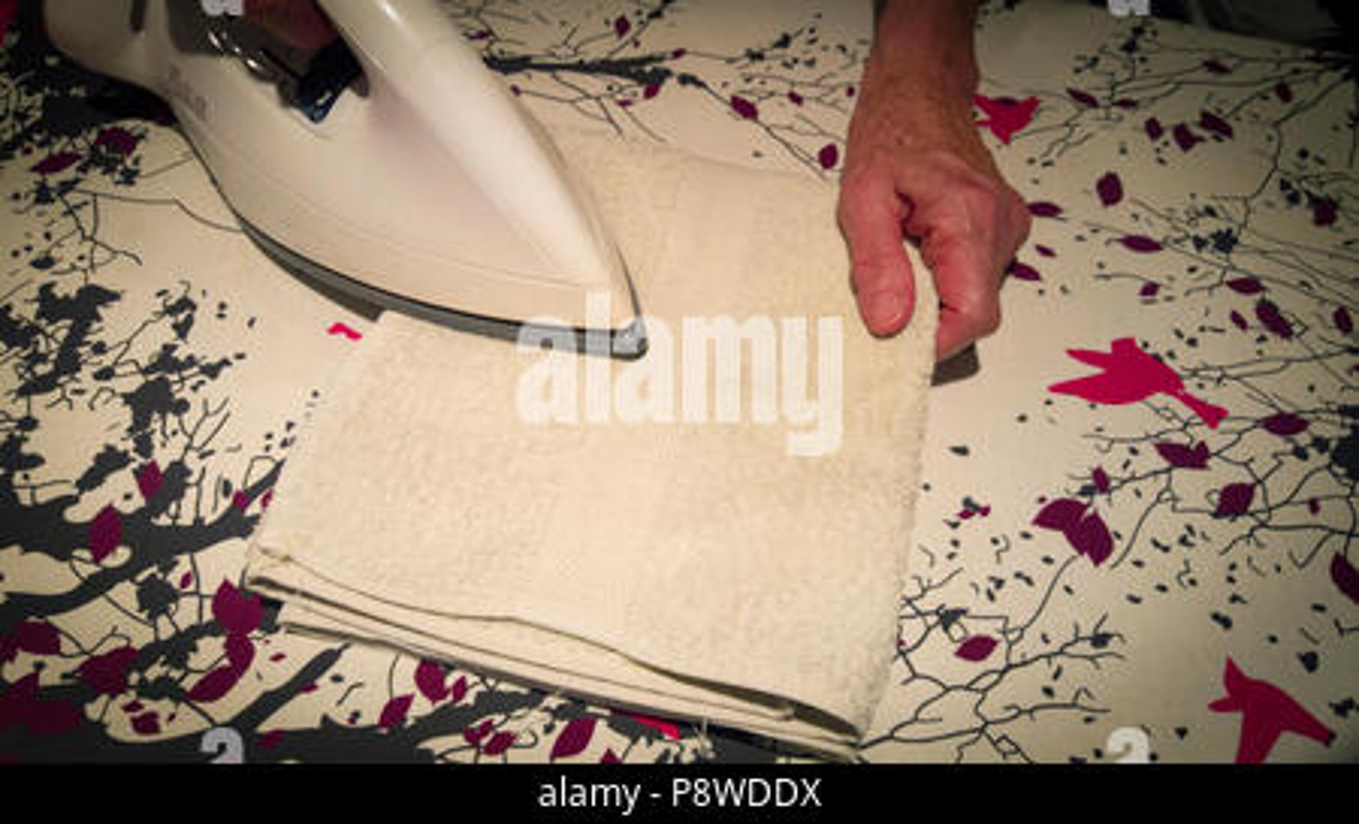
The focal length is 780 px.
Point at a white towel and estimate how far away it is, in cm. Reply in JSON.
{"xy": [617, 493], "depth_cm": 33.0}
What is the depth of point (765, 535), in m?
0.324
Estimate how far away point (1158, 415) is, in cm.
39.7
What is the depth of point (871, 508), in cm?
33.1
